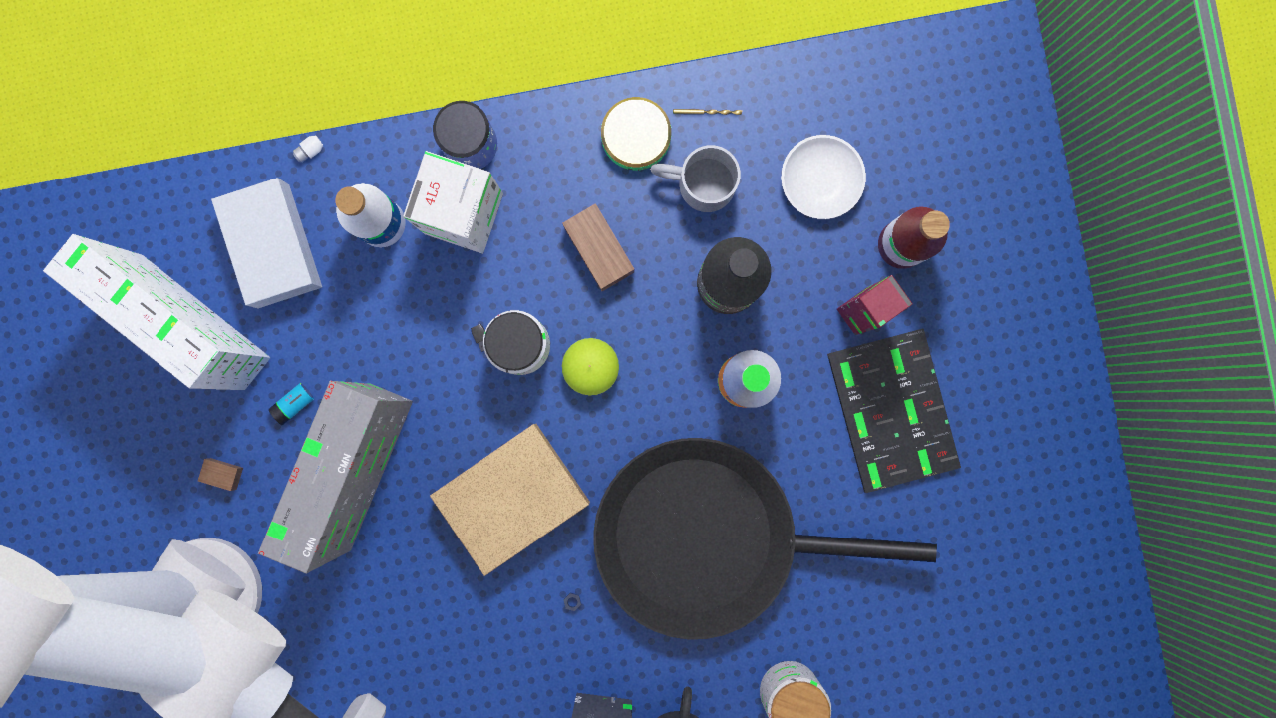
(1) Along the viewing direction, how far away is the box at (335, 475)?
A: 0.76 meters
B: 1.80 meters
C: 1.17 meters
D: 0.50 meters
Solution: B
(2) Please tell me the depth of the bottle at (733, 275) as seen from the camera.
A: 3.24 meters
B: 5.79 meters
C: 1.81 meters
Solution: C
(3) Camera-to-surface at (174, 552) range?
A: 1.10 meters
B: 3.33 meters
C: 1.92 meters
D: 0.64 meters
Solution: C
(4) Need the farther of the surface at (430, 94) and the surface at (460, 140) from the camera.
A: the surface at (430, 94)
B: the surface at (460, 140)
Solution: A
(5) Hey, which is nearer the camera, the surface at (571, 76) or the surface at (568, 257)?
A: the surface at (568, 257)
B: the surface at (571, 76)
Solution: A
(6) How far away does the surface at (13, 173) sit from the point where this was shot?
A: 2.77 meters
B: 1.62 meters
C: 4.73 meters
D: 8.07 meters
Solution: A
